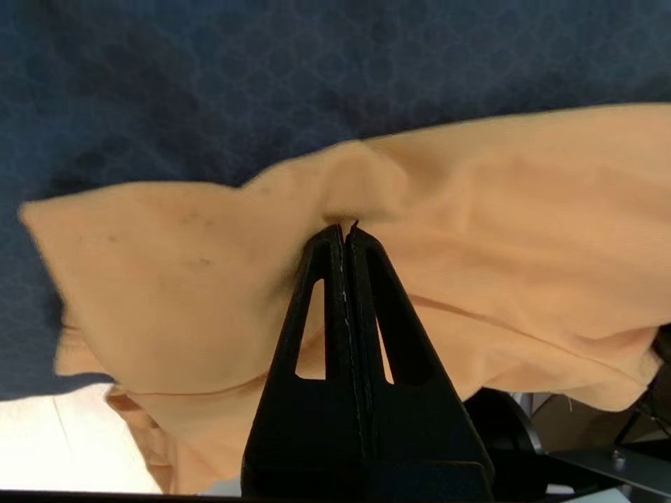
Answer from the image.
What's the camera's distance to the spot at (567, 119)? Reply in plain English.
The spot at (567, 119) lies at roughly 0.13 m from the camera.
Give me the depth of the spot at (458, 279). Reply in plain English.
The distance between the lens and the spot at (458, 279) is 0.15 m.
Guess how far the spot at (282, 142) is from the lens. Reply in plain English.
The camera depth at the spot at (282, 142) is 0.12 m.
Compare the depth of the spot at (277, 151) and the spot at (629, 165); which is closer to the camera? Reply in plain English.
In the comparison between the spot at (277, 151) and the spot at (629, 165), the closer to the camera is the spot at (277, 151).
Judge whether the spot at (248, 31) lies more than 0.2 m away from the camera. Write 1 for yes and 0 for no.
0
Let me know the depth of the spot at (175, 450). Reply in plain English.
The camera is separated from the spot at (175, 450) by 0.16 m.
